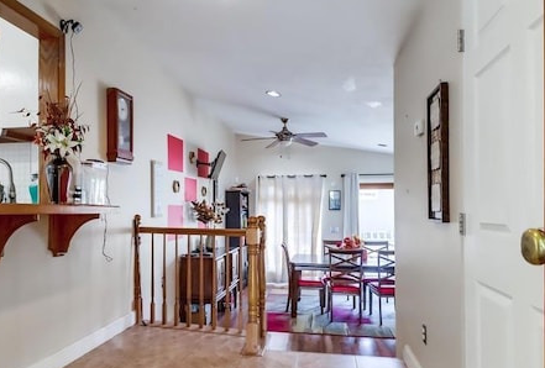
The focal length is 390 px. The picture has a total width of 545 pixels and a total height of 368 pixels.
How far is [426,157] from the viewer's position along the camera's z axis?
7.50 feet

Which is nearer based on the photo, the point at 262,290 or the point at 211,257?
the point at 262,290

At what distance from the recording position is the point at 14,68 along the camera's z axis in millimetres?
2329

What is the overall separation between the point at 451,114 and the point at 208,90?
3569 millimetres

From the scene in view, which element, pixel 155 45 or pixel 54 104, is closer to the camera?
pixel 54 104

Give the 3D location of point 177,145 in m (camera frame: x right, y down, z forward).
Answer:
(-1.17, -0.47, 4.69)

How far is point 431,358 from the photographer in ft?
7.03

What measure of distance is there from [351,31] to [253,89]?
1.84 metres

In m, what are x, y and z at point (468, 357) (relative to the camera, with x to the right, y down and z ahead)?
(0.78, 0.70, 1.56)

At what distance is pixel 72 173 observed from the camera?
2.34m

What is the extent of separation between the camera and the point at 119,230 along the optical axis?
10.5ft

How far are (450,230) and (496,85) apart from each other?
2.38 feet

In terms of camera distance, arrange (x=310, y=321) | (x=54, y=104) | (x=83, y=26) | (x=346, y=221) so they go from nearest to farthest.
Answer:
(x=54, y=104), (x=83, y=26), (x=310, y=321), (x=346, y=221)

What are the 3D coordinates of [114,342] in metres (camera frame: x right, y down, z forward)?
(-1.24, 1.24, 2.85)

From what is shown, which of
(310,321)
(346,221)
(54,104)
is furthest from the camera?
(346,221)

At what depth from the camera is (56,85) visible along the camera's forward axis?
2.47 metres

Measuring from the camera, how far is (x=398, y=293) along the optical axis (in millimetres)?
3323

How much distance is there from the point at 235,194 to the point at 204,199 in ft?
4.54

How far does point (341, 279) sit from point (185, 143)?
9.05ft

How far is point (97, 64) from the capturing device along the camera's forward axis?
2.95m

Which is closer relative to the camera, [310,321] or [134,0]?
[134,0]

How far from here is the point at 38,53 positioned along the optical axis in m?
2.43

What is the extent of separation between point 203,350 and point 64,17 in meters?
2.54
